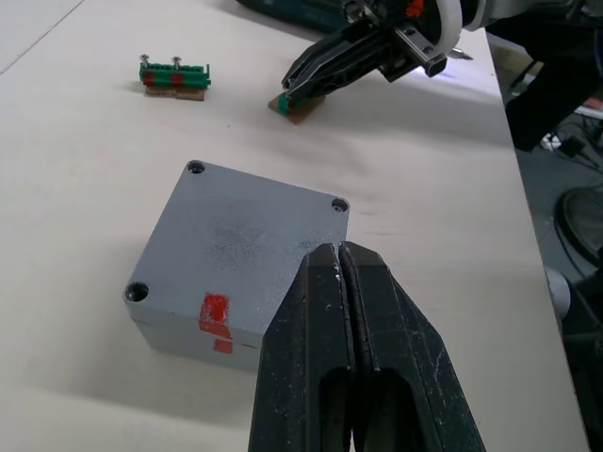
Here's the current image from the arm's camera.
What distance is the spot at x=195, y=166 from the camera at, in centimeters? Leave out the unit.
17.3
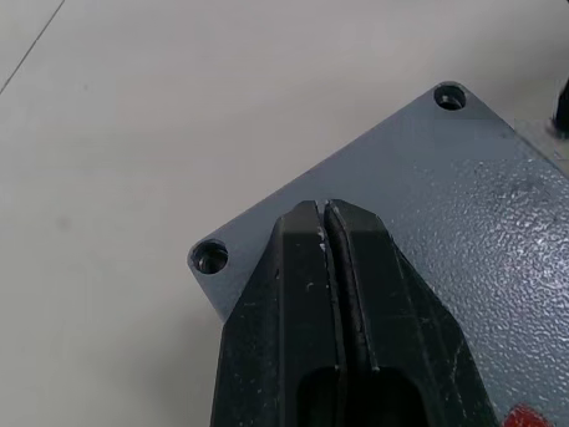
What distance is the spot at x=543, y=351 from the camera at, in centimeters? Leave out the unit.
9.2
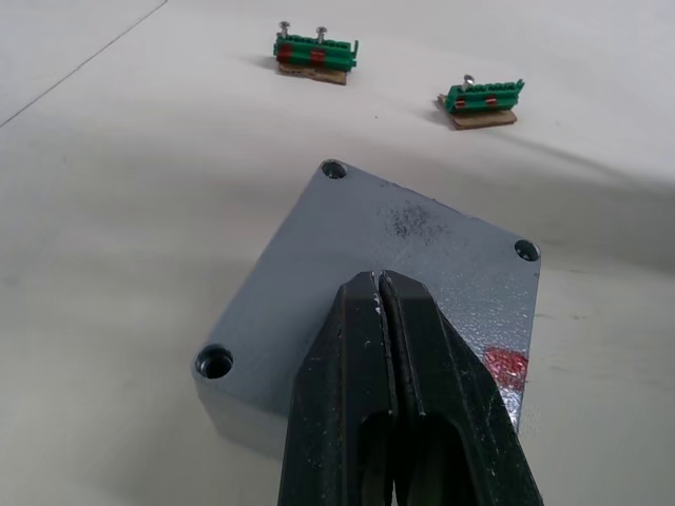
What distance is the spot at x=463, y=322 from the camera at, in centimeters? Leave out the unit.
10.6
